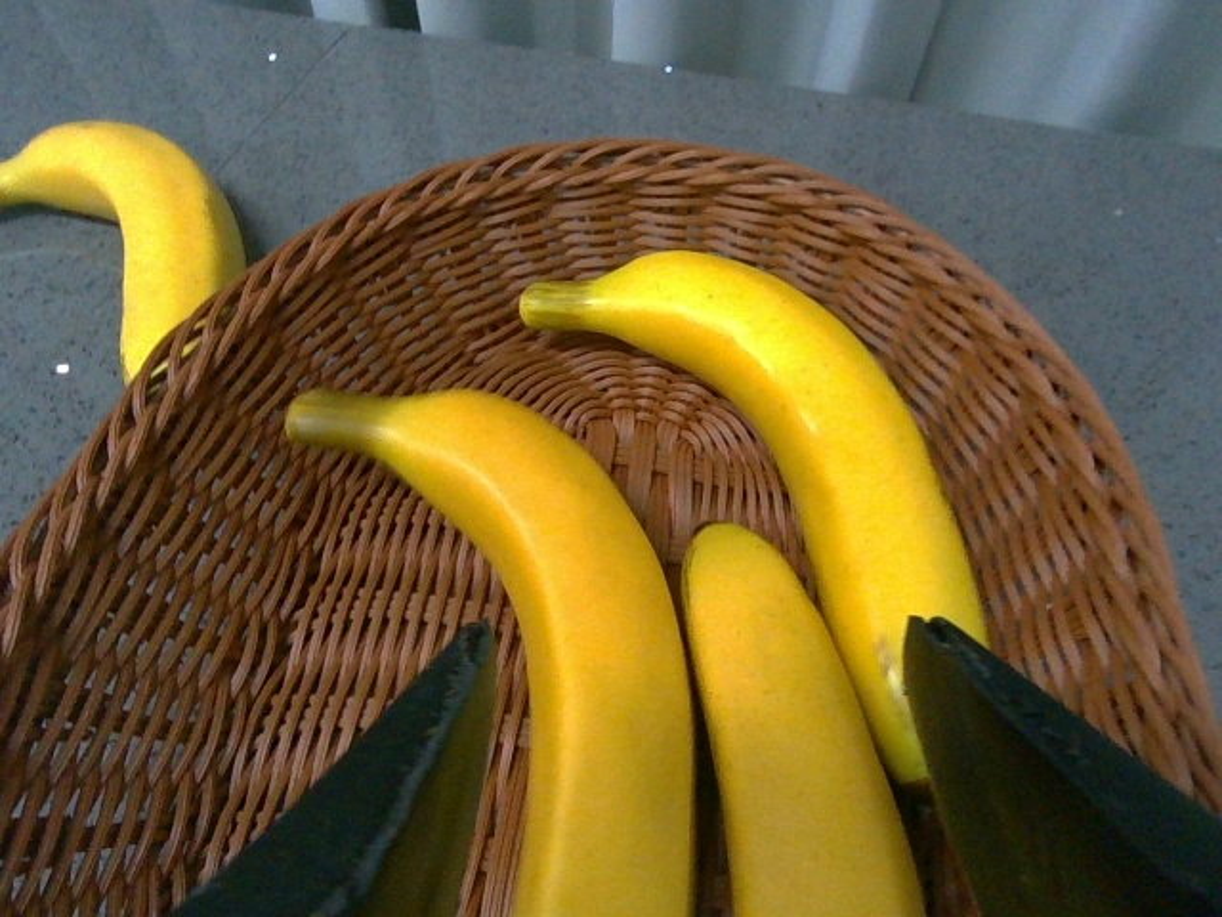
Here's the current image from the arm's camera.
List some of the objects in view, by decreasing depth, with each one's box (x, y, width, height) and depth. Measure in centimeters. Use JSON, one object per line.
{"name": "yellow banana", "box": [0, 120, 246, 260], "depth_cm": 26.7}
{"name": "brown wicker basket", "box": [0, 139, 1222, 776], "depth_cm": 19.9}
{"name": "yellow banana", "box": [519, 250, 466, 533], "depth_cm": 19.8}
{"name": "yellow banana", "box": [682, 523, 242, 394], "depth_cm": 15.7}
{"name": "yellow banana", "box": [286, 390, 409, 527], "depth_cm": 15.4}

